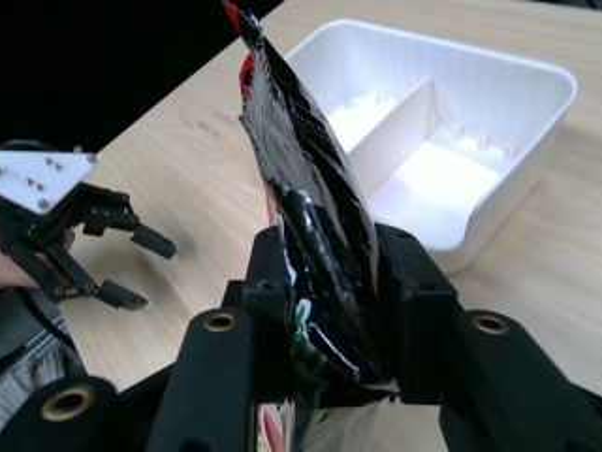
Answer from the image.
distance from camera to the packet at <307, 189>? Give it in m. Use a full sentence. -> From the lens, the packet at <307, 189> is about 0.078 meters away.
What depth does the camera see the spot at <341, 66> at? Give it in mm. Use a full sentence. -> The distance from the camera to the spot at <341, 66> is 418 millimeters.
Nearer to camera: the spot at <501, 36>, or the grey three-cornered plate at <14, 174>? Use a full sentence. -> In this photo, of the spot at <501, 36> and the grey three-cornered plate at <14, 174>, the one closer to the camera is the grey three-cornered plate at <14, 174>.
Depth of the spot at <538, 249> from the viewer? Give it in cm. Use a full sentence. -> From the viewpoint of this photo, the spot at <538, 249> is 30.2 centimeters away.
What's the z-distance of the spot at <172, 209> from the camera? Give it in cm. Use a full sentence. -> The camera is separated from the spot at <172, 209> by 45.6 centimeters.
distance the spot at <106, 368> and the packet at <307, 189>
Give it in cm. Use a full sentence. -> The spot at <106, 368> and the packet at <307, 189> are 36.5 centimeters apart.
